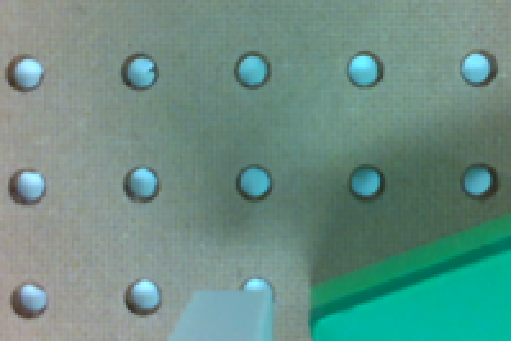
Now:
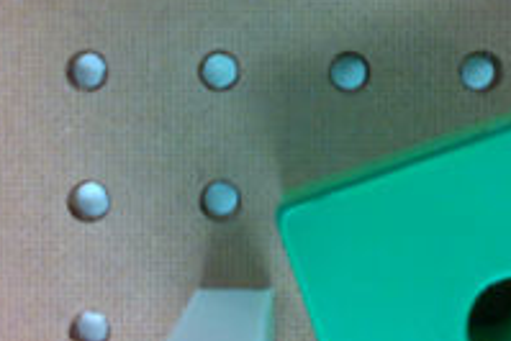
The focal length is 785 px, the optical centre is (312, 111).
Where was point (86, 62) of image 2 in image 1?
[140, 175]
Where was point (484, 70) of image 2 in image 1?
[482, 179]
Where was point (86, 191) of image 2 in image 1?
[140, 287]
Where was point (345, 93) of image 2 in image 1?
[363, 201]
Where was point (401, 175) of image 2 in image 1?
[415, 290]
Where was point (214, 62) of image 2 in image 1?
[250, 175]
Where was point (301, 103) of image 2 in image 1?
[325, 210]
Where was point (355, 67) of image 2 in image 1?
[371, 177]
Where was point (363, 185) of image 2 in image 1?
[382, 299]
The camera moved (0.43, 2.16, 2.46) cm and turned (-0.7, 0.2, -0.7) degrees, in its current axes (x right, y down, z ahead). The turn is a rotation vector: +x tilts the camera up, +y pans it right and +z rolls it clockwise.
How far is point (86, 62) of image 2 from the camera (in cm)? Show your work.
In image 1: (140, 175)
Lens distortion: small
Without the rotation = (140, 175) rotated by (0.7, -0.2, 0.7) degrees = (137, 163)
Disparity in y = 163 − 62 = 101 px
Pixels from centre = 163 − 111 = 52 px
Depth = (focal length × move down − pixels from centre × move ahead) ÷ disparity = (785 × 2.16 − 52 × 2.46) ÷ 101 = (1695.6 − 127.92) ÷ 101 = 1567.68 ÷ 101 = 15.5 cm
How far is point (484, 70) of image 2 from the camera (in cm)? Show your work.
In image 1: (482, 179)
Lens distortion: small
Without the rotation = (482, 179) rotated by (0.7, -0.2, 0.7) degrees = (478, 171)
Disparity in y = 171 − 70 = 101 px
Pixels from centre = 171 − 111 = 60 px
Depth = (focal length × move down − pixels from centre × move ahead) ÷ disparity = (785 × 2.16 − 60 × 2.46) ÷ 101 = (1695.6 − 147.6) ÷ 101 = 1548 ÷ 101 = 15.3 cm
